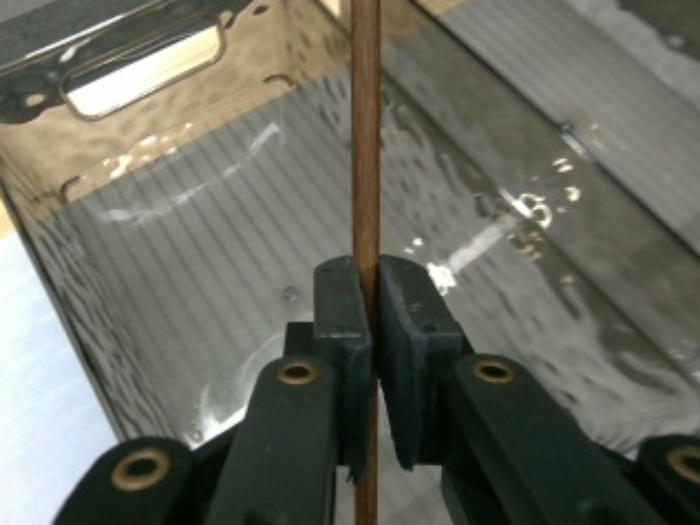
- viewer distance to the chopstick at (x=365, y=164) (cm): 9.4
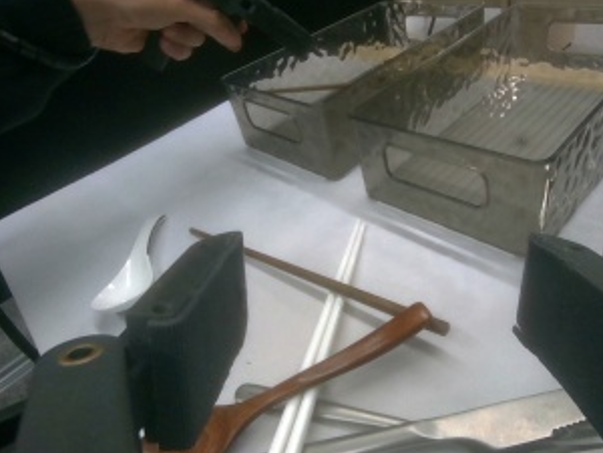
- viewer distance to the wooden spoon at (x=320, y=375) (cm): 23.0
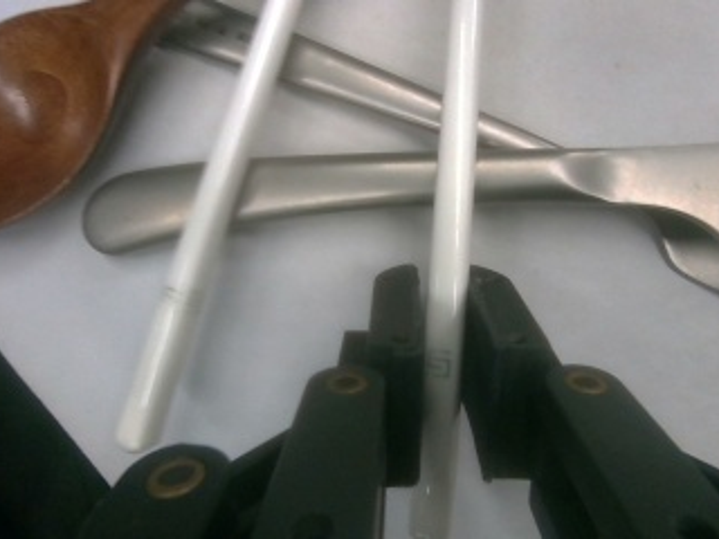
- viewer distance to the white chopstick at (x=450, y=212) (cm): 8.7
